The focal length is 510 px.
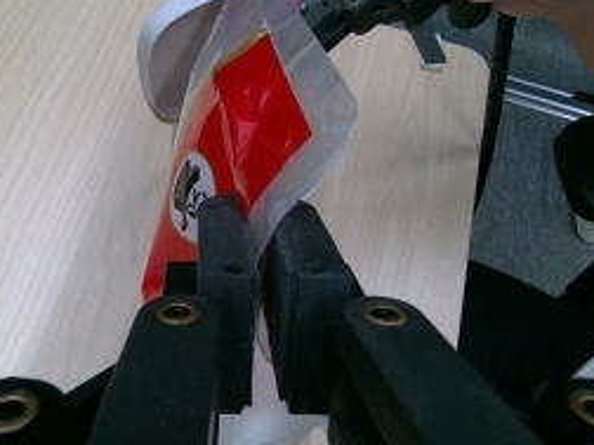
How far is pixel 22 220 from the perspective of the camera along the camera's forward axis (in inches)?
14.12

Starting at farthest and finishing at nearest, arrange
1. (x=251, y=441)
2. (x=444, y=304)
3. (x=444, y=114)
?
(x=444, y=114) > (x=444, y=304) > (x=251, y=441)

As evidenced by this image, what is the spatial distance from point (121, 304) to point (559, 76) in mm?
1374

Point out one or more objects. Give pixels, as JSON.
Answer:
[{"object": "bag", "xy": [239, 147]}]

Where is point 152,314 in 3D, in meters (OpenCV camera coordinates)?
(-0.022, 0.014, 0.074)

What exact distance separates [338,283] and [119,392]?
40 millimetres

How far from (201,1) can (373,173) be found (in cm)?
23.5

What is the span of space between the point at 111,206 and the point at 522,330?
36.7 centimetres

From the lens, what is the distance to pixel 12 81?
1.338 feet

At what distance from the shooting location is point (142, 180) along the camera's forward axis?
1.288 feet

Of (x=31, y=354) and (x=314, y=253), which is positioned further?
(x=31, y=354)

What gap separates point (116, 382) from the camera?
5.9cm

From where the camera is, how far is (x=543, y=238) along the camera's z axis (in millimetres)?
1184

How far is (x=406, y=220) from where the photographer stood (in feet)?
1.39

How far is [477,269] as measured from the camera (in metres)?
0.52

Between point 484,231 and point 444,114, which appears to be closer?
point 444,114

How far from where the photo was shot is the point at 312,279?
0.276ft

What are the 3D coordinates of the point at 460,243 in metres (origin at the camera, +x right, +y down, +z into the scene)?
(0.126, 0.017, 0.424)
